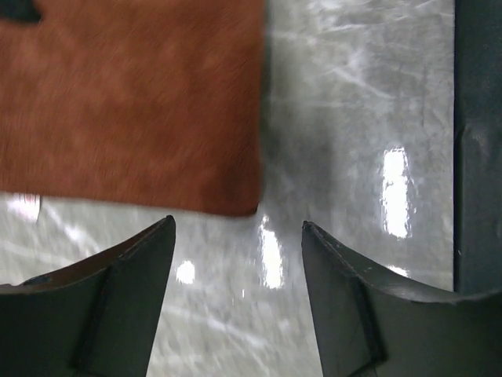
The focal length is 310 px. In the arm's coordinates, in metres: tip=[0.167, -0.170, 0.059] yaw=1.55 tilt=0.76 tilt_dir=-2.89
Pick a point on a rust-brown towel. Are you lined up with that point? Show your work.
Rust-brown towel: pixel (129, 97)
Where the gripper would land if lowered vertically: (260, 206)
Gap right in the image ≈ -0.085 m
Gap up in the image ≈ 0.068 m
Image right, in the arm's axes = (cos(yaw), sin(yaw)) = (cos(1.55), sin(1.55)) = (0.021, 1.000)
Image up, in the arm's axes = (-sin(yaw), cos(yaw)) = (-1.000, 0.021)
Move = gap right · image right + gap up · image up = -0.085 · (0.021, 1.000) + 0.068 · (-1.000, 0.021) = (-0.070, -0.084) m
Goal = tip + move = (0.167, -0.170) + (-0.070, -0.084) = (0.097, -0.254) m
Length of the move = √((-0.070)² + (-0.084)²) = 0.109 m
Lined up (within 0.02 m)? 0.109 ≥ 0.02, so no
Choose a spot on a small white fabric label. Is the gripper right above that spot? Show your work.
Small white fabric label: pixel (23, 204)
Where the gripper would land if lowered vertically: (260, 206)
Gap right in the image ≈ -0.195 m
Gap up in the image ≈ -0.010 m
Image right, in the arm's axes = (cos(yaw), sin(yaw)) = (cos(1.55), sin(1.55)) = (0.021, 1.000)
Image up, in the arm's axes = (-sin(yaw), cos(yaw)) = (-1.000, 0.021)
Move = gap right · image right + gap up · image up = -0.195 · (0.021, 1.000) + (-0.010) · (-1.000, 0.021) = (0.006, -0.195) m
Goal = tip + move = (0.167, -0.170) + (0.006, -0.195) = (0.173, -0.365) m
Length of the move = √(0.006² + (-0.195)²) = 0.195 m
Lined up (within 0.02 m)? 0.195 ≥ 0.02, so no
